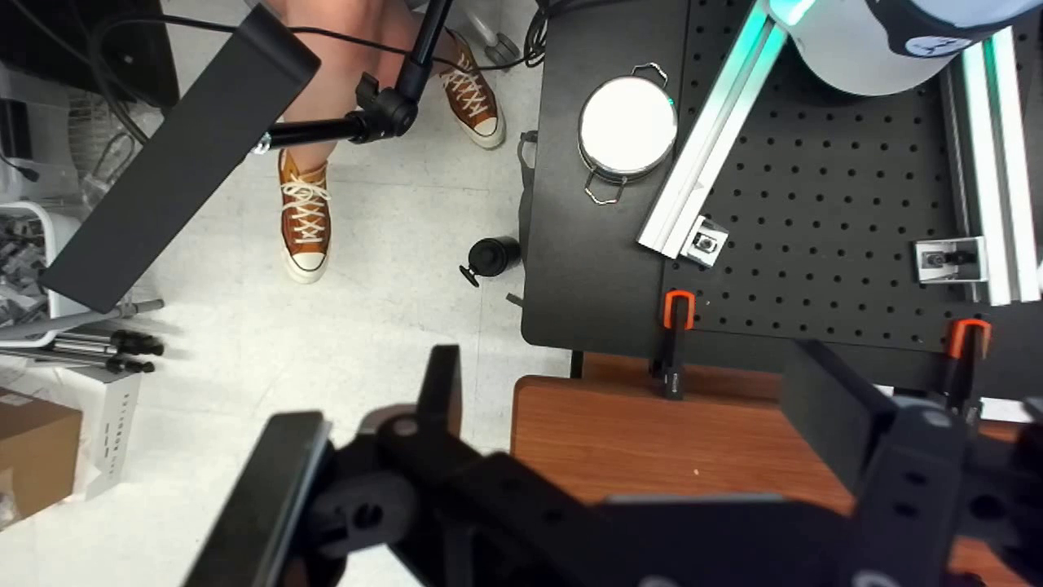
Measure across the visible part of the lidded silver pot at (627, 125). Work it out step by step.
Physical span ≈ 8.6 cm
Edge pixels: (590, 94), (655, 166)
Span in the image = √((655 - 590)² + (166 - 94)²) = 97 px
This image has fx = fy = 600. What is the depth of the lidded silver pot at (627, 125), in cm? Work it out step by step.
Distance = focal length · physical span / span in the image = 600 · 8.6 / 97 = 53.2 cm
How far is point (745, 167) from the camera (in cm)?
59.0
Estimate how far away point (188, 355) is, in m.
1.629
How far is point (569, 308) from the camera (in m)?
0.645
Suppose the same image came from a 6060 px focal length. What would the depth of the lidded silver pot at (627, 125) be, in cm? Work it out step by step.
Distance = focal length · physical span / span in the image = 6060 · 8.6 / 97 = 537.3 cm
